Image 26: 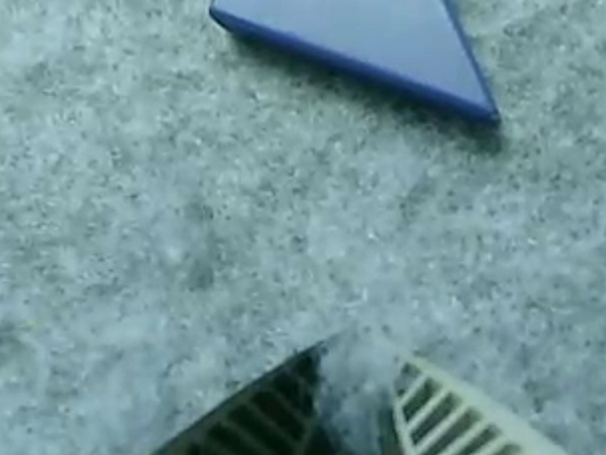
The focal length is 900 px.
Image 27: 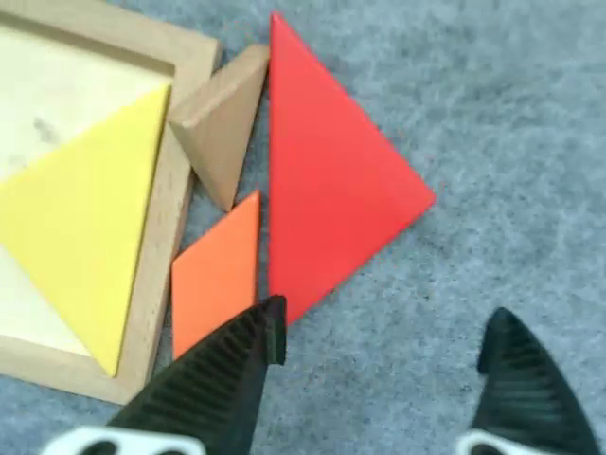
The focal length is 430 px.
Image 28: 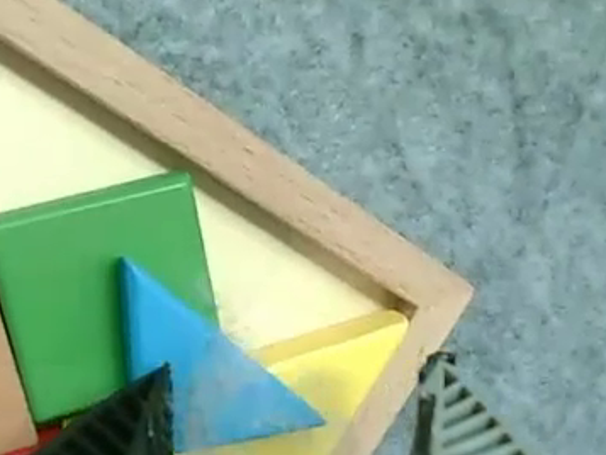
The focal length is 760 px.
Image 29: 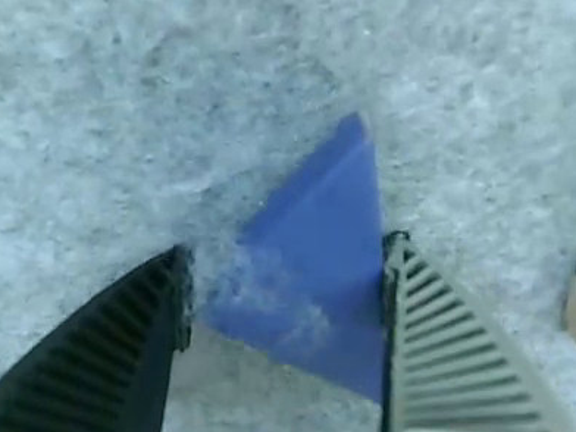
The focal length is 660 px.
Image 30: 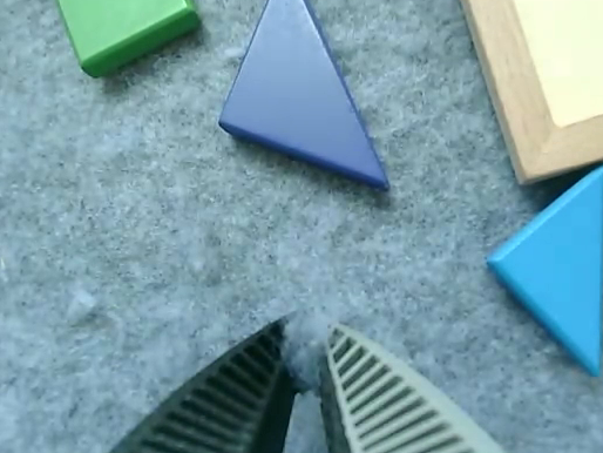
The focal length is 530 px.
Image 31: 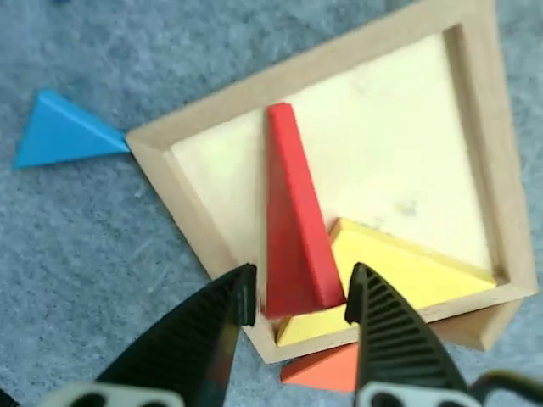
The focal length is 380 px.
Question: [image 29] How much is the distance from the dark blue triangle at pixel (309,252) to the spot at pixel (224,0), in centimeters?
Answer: 4 centimetres

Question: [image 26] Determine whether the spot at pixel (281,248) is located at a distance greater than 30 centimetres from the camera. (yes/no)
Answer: No

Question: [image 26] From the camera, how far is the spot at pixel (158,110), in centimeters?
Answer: 15 centimetres

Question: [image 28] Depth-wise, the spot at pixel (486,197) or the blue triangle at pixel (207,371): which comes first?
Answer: The blue triangle at pixel (207,371)

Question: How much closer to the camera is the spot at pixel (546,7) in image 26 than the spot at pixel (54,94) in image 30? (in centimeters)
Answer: 3 centimetres

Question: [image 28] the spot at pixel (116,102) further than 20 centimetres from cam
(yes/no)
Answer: No

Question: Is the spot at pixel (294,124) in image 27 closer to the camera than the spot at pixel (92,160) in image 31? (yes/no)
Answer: Yes

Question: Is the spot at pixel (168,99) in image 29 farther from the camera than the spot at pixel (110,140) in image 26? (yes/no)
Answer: No

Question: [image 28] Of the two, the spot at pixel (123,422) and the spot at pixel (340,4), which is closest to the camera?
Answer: The spot at pixel (123,422)

